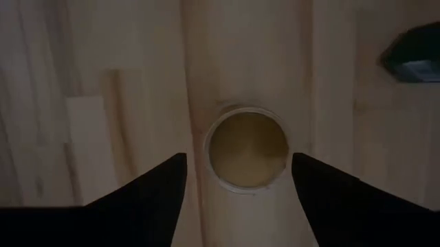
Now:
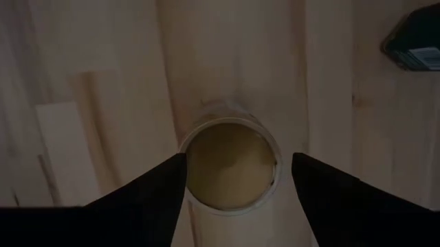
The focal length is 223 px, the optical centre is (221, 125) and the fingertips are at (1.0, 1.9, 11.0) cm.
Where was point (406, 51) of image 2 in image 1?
[402, 64]
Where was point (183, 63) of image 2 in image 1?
[201, 65]
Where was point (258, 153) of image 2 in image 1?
[272, 143]
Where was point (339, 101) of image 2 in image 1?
[341, 106]
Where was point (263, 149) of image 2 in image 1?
[277, 140]
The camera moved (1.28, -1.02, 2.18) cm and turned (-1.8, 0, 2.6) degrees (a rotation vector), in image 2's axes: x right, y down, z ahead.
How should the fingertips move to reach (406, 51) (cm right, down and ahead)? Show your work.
In image 1: (402, 64)
Lens distortion: small
Corrected for the turn = (402, 64) rotated by (1.8, 0, -2.6) degrees = (401, 48)
Disparity in x = 401 - 406 = -5 px, too small to triangulate
Depth ~ 19.5 cm
Right of the camera ~ 16.4 cm
Down from the camera ~ -6.6 cm
From the fingertips = (right, down, depth) - fingertips = (16.4, -6.6, 19.5) - (1.0, 1.9, 11.0) = (15.4, -8.5, 8.5) cm
Would the fingertips close on that exact spot? no
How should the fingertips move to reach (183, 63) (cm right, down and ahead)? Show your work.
In image 1: (201, 65)
Lens distortion: small
Corrected for the turn = (201, 65) rotated by (1.8, 0, -2.6) degrees = (198, 58)
Disparity in x = 198 - 183 = 15 px
Pixels from centre = 198 - 221 = -23 px
Depth = (focal length * move right - pixels from centre * move ahead) / disparity = (223 * 1.28 - (-23) * 2.18) / 15 = (285.44 - (-50.14)) / 15 = 335.58 / 15 = 22.4 cm
Right of the camera = (x - centre x) * depth / focal length = (183 - 221) * 22.4 / 223 = -3.8 cm
Down from the camera = (y - centre y) * depth / focal length = (63 - 125) * 22.4 / 223 = -6.2 cm
From the fingertips = (right, down, depth) - fingertips = (-3.8, -6.2, 22.4) - (1.0, 1.9, 11.0) = (-4.8, -8.1, 11.4) cm
Would the fingertips close on that exact spot? no
